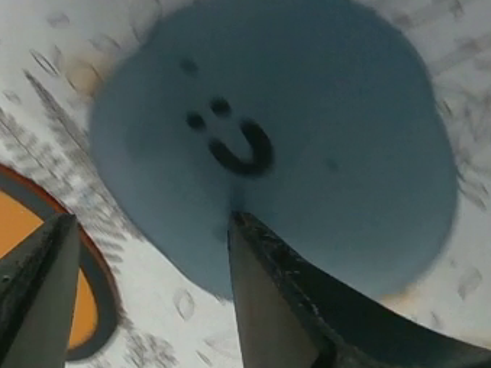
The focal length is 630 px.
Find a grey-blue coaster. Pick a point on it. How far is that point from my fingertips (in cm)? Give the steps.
Where the fingertips would meet: at (153, 228), depth: about 14.9 cm
Grey-blue coaster: at (275, 136), depth: about 13.5 cm
Ahead = object depth - fingertip depth = 13.5 - 14.9 = -1.4 cm
Right of the fingertips: about 2.6 cm
Down from the fingertips: about -2.1 cm
Distance = sqrt(ahead^2 + right^2 + down^2) = sqrt((-1.4)^2 + 2.6^2 + (-2.1)^2) = 3.6 cm
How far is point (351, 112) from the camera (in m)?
0.125
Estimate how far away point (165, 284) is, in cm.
18.0
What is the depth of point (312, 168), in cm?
13.7
